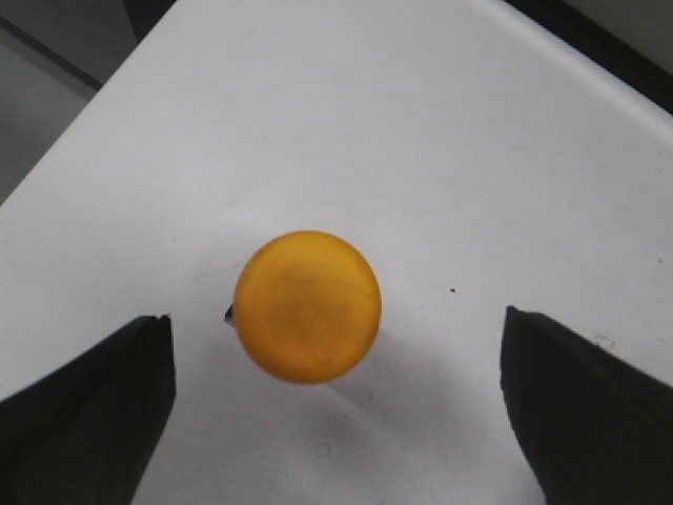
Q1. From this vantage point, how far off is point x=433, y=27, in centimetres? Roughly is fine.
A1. 24cm.

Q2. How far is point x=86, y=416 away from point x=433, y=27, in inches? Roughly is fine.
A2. 9in.

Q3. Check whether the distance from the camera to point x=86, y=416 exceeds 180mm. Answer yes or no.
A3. No.

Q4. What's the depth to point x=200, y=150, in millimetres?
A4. 213mm.

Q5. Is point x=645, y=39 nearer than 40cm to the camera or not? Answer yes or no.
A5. Yes.

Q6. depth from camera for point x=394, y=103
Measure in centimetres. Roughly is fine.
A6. 23cm.

